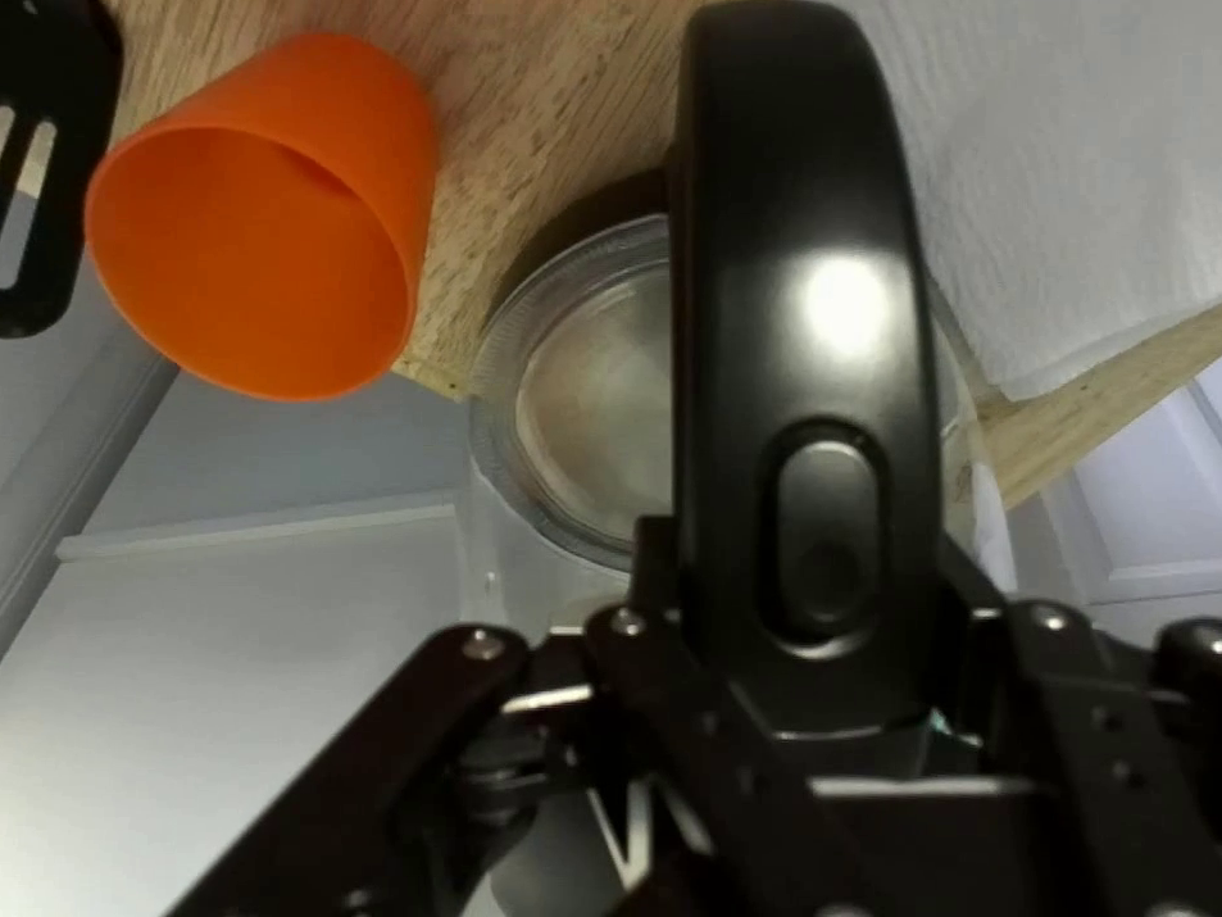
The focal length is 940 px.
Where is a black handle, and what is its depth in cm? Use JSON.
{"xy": [809, 523], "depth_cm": 13.4}
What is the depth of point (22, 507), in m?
0.55
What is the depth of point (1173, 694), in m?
0.12
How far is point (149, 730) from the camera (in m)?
0.46
